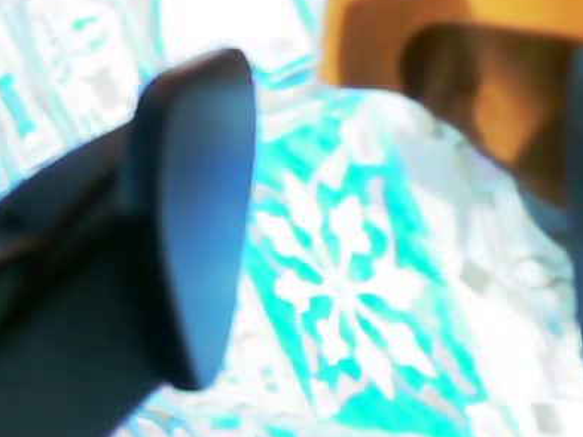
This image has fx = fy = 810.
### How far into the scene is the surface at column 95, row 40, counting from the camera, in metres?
0.266 metres

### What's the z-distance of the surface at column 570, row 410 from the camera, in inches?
6.3 inches

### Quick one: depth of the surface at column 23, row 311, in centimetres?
8.1 centimetres

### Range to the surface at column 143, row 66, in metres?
0.248 metres

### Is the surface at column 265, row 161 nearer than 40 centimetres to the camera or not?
Yes

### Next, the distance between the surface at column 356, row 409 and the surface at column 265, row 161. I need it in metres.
0.075 metres

